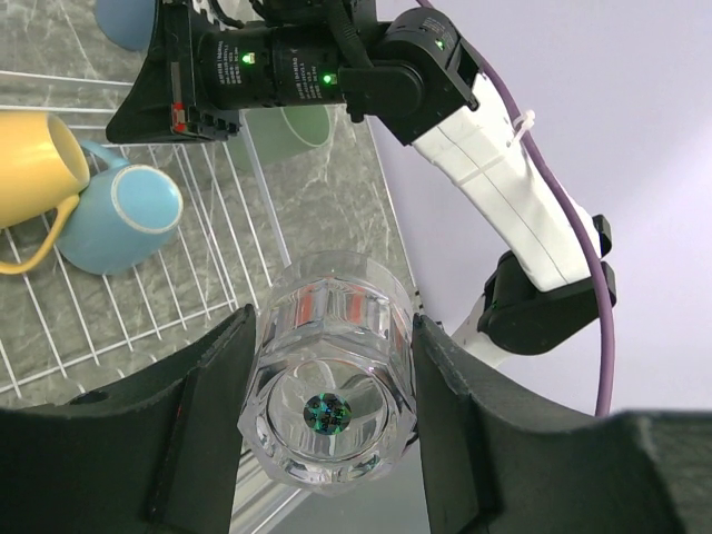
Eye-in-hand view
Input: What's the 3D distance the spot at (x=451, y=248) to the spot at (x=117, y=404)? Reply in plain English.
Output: Roughly 34 inches in a straight line.
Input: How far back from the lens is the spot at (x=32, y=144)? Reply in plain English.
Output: The camera is 12 inches from the spot at (x=32, y=144).
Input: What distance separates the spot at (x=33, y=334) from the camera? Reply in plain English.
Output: The depth is 15 inches.
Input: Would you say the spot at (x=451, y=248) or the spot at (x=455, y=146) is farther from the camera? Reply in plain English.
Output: I'd go with the spot at (x=451, y=248).
